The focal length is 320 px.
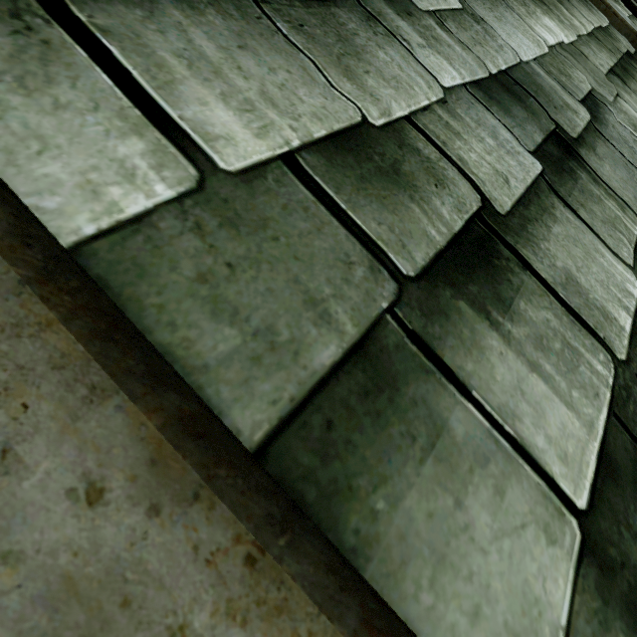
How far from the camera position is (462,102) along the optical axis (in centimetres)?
164

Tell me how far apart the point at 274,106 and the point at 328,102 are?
24 centimetres

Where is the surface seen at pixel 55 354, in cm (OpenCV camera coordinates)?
(-35, 5, 43)

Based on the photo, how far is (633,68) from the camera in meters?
4.36

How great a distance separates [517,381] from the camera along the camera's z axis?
97cm

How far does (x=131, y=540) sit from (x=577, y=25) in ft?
20.2

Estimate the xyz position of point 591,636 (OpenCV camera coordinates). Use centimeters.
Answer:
(64, 75, 75)

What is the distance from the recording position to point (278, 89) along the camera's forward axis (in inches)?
41.9

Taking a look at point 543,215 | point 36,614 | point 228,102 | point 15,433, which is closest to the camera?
point 36,614

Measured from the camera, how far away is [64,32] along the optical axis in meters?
0.80

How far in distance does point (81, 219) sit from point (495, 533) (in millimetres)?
1127

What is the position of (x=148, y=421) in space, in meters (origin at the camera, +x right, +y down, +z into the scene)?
(-0.23, 0.14, 0.44)

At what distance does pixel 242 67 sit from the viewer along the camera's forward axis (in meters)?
1.03

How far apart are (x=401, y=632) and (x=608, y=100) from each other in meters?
4.37

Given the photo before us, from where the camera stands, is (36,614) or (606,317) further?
(606,317)

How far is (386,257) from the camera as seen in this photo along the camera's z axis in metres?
0.95

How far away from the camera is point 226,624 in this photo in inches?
15.3

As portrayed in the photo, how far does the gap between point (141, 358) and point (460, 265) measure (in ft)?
3.30

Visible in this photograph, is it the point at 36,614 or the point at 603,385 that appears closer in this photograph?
the point at 36,614

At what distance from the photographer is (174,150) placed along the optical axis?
2.58ft

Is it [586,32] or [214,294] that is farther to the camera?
[586,32]

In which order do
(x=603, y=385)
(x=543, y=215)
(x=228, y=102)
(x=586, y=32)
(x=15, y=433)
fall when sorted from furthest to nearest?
(x=586, y=32) → (x=543, y=215) → (x=603, y=385) → (x=228, y=102) → (x=15, y=433)

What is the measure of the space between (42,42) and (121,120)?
270 millimetres
